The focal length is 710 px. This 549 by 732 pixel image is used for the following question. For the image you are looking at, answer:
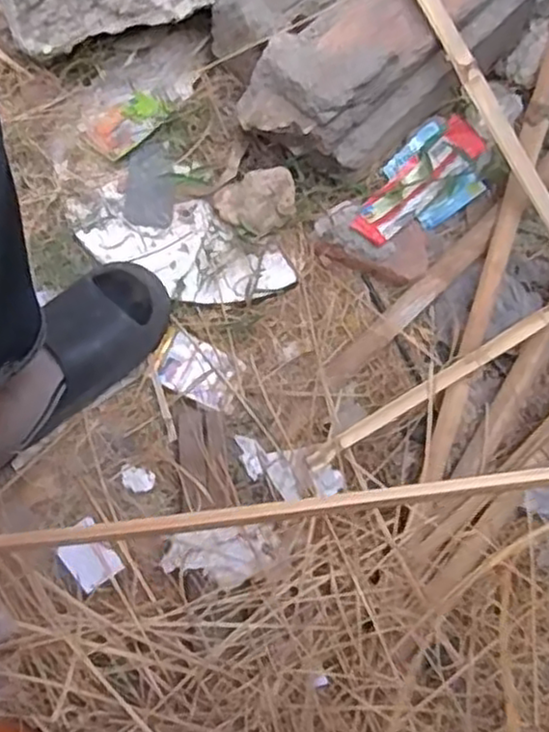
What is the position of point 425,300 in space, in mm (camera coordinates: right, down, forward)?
(177, -77, 851)

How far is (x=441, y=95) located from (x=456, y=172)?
9.1cm

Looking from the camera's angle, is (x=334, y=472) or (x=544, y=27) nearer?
(x=334, y=472)

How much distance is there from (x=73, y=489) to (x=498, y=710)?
19.68 inches

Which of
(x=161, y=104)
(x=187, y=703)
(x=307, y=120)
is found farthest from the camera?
(x=161, y=104)

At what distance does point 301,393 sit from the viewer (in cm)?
83.0

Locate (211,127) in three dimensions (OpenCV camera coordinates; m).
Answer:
(-0.079, -0.298, 0.887)

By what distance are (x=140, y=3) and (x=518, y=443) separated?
65.0 cm

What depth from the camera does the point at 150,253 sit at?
86.2 centimetres

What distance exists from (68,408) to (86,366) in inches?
2.31

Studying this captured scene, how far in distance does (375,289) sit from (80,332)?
356 mm

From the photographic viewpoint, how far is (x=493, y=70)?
36.84 inches

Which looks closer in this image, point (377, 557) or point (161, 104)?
point (377, 557)

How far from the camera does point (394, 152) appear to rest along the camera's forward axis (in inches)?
35.02

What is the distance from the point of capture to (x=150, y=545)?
0.765m

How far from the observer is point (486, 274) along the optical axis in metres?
0.836

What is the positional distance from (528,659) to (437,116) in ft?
2.089

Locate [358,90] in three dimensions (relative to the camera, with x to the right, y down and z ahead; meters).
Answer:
(0.089, -0.296, 0.769)

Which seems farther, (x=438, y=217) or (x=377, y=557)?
(x=438, y=217)

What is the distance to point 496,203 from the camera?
870mm

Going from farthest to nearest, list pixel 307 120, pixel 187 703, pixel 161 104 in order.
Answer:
pixel 161 104
pixel 307 120
pixel 187 703

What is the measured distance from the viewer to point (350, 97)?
0.771m

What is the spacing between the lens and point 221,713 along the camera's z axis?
28.21 inches
